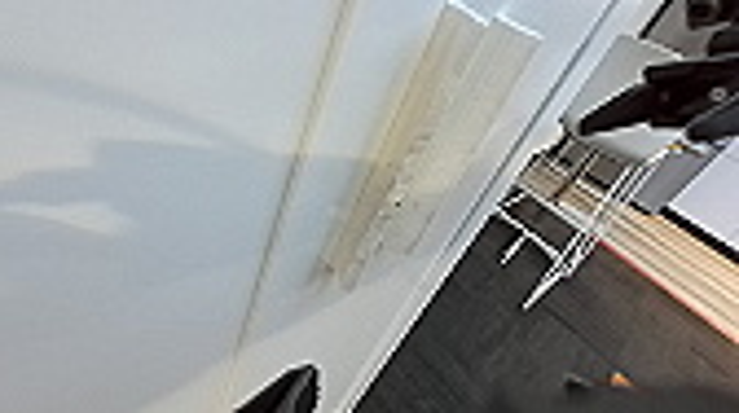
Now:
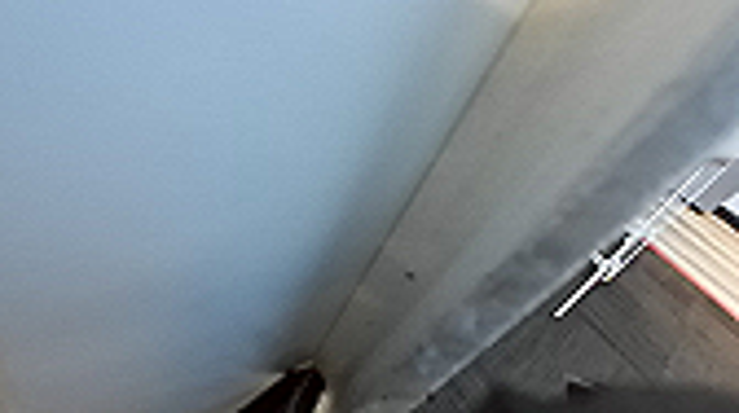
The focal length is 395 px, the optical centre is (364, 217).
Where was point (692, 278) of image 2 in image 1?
[644, 272]
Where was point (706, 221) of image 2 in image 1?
[652, 221]
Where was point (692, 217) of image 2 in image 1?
[639, 217]
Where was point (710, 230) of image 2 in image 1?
[659, 230]
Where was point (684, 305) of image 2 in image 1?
[637, 295]
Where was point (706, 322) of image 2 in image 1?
[657, 310]
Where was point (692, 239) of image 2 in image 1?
[643, 238]
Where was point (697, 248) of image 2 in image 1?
[645, 244]
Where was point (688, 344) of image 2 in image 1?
[642, 329]
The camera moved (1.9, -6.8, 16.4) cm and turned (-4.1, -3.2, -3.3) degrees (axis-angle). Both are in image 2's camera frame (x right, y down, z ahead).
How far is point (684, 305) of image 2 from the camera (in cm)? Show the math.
In image 1: (637, 295)
Lens distortion: small
Corrected for the turn = (637, 295) rotated by (4.1, 3.2, 3.3) degrees = (663, 285)
Parallax in x = 663 - 684 = -21 px
Pixels from centre = 663 - 364 = 299 px
Depth = (focal length * move right - pixels from centre * move ahead) / parallax = (395 * 1.9 - 299 * 16.4) / (-21) = (750.5 - 4903.6) / (-21) = -4153.1 / (-21) = 197.8 cm
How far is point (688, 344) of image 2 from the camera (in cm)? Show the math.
In image 1: (642, 329)
Lens distortion: small
Corrected for the turn = (642, 329) rotated by (4.1, 3.2, 3.3) degrees = (664, 320)
Parallax in x = 664 - 688 = -24 px
Pixels from centre = 664 - 364 = 300 px
Depth = (focal length * move right - pixels from centre * move ahead) / parallax = (395 * 1.9 - 300 * 16.4) / (-24) = (750.5 - 4920) / (-24) = -4169.5 / (-24) = 173.7 cm
